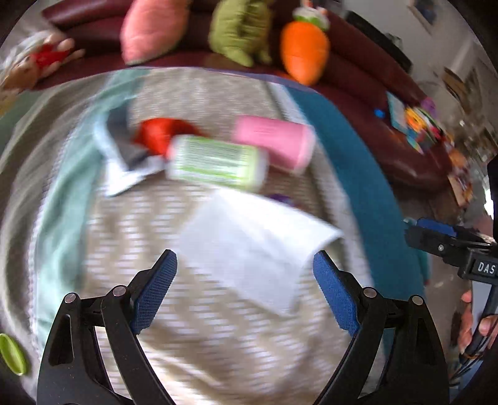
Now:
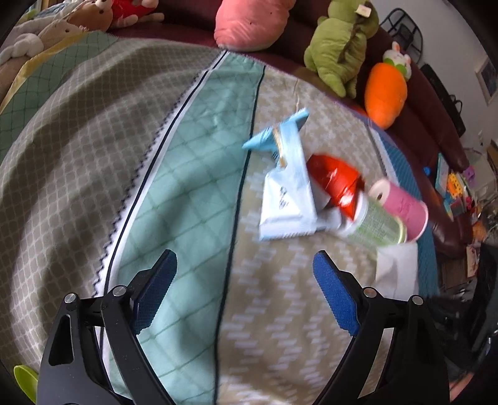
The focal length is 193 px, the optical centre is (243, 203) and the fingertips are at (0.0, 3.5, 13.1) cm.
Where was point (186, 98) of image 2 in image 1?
[77, 123]
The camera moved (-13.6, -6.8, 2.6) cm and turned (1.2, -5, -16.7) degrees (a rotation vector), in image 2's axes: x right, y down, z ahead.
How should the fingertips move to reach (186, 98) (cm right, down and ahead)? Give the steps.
In image 1: (77, 123)
Lens distortion: too large to triangulate
Depth by eye ≈ 20.4 cm
Right of the camera ≈ -7.0 cm
Down from the camera ≈ -12.9 cm
From the fingertips = (right, down, depth) − fingertips = (-7.0, -12.9, 20.4) − (0.0, 3.5, 13.1) = (-7.0, -16.4, 7.3) cm
Is that point where the fingertips would close? no
